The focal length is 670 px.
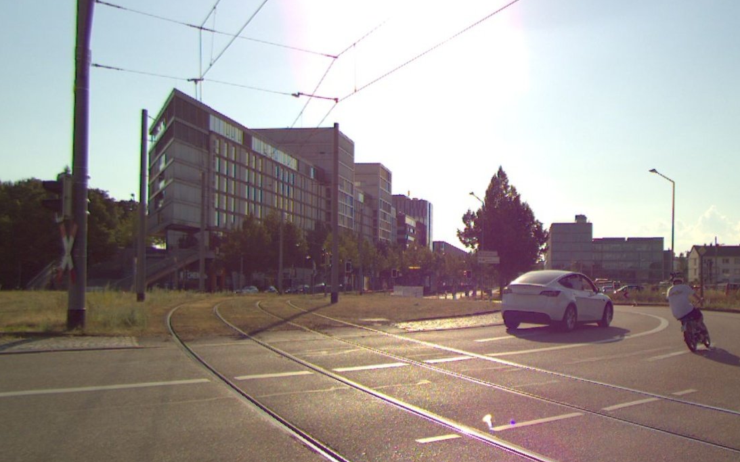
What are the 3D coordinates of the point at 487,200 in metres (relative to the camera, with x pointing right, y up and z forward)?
(13.81, 3.43, 76.79)

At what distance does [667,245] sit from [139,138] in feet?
128

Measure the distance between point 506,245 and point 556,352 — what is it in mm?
64228

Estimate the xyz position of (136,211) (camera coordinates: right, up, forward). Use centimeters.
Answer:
(-1057, 81, 3278)

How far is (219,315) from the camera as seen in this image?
19.8 m

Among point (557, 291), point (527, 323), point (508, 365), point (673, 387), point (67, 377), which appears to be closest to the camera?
point (673, 387)

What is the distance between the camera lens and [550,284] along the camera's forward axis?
16798 mm

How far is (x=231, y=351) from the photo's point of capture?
1188 cm

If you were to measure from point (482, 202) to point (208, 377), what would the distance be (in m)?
69.9

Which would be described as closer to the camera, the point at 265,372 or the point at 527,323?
the point at 265,372

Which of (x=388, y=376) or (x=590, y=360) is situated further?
(x=590, y=360)

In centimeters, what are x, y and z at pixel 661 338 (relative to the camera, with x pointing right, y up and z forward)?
(675, -238, 1457)

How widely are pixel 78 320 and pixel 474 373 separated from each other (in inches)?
378

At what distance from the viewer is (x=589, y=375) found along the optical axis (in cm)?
921

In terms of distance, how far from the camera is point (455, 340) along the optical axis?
1350cm

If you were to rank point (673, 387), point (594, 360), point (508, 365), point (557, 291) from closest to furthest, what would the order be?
point (673, 387) → point (508, 365) → point (594, 360) → point (557, 291)

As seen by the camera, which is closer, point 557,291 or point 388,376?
point 388,376

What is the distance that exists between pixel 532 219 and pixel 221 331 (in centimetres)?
6646

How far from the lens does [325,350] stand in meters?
11.7

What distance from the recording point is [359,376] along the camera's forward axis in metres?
9.18

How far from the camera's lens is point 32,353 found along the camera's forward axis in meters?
11.5

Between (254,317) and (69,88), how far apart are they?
22.8 ft

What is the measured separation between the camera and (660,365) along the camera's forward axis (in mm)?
10122
